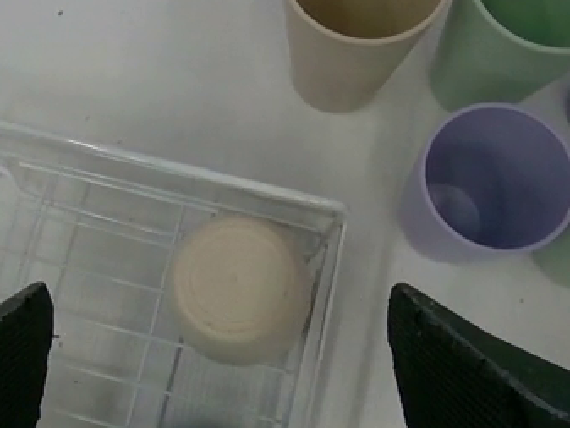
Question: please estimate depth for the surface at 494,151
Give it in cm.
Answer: approx. 38.4 centimeters

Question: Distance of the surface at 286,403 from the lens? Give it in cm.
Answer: approx. 40.8 centimeters

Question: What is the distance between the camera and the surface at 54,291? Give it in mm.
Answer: approx. 415 millimeters

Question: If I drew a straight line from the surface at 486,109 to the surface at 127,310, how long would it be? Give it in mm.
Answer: approx. 242 millimeters

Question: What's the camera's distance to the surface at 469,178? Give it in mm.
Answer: approx. 422 millimeters

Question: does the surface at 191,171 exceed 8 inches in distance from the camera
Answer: yes

